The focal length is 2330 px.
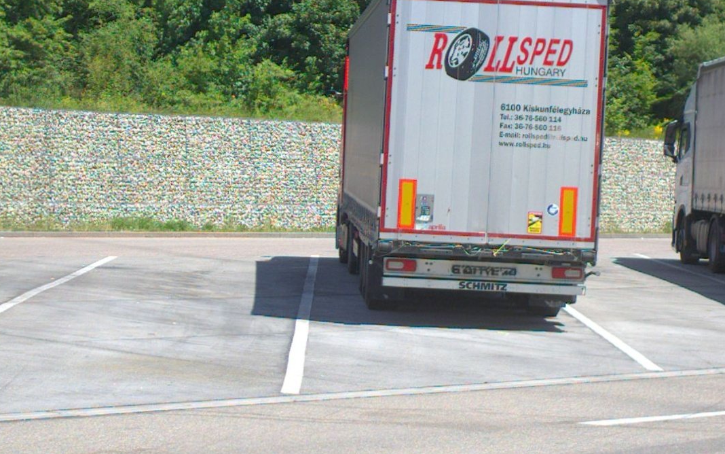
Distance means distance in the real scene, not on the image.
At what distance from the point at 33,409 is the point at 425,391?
371 centimetres

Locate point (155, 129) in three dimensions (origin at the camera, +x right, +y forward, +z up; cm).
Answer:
(-464, 5216, 217)

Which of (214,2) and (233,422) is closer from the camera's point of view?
(233,422)

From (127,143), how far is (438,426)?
35982 mm

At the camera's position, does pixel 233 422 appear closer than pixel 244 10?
Yes

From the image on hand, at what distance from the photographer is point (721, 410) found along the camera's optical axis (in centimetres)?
1788

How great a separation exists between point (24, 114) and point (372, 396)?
31.6 meters

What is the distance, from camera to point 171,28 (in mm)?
56163

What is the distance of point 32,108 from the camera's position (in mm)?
49876

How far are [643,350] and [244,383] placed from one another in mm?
6541

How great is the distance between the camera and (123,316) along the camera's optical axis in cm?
2621

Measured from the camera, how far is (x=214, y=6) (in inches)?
2245

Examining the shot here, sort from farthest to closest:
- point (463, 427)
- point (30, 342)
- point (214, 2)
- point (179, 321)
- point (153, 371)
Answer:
point (214, 2)
point (179, 321)
point (30, 342)
point (153, 371)
point (463, 427)

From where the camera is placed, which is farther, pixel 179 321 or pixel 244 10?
pixel 244 10

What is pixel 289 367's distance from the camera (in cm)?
2113

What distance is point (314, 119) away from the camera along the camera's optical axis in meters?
55.7

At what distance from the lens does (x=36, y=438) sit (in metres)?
15.1

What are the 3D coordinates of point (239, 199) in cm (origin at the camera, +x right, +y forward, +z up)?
(-283, 5368, 64)

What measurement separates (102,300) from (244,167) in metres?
25.7

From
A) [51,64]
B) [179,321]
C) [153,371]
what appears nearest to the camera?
[153,371]

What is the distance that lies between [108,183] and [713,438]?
36.6m

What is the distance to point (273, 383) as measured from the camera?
1960 centimetres

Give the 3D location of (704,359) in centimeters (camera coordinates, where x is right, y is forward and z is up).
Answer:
(351, 2393, -135)
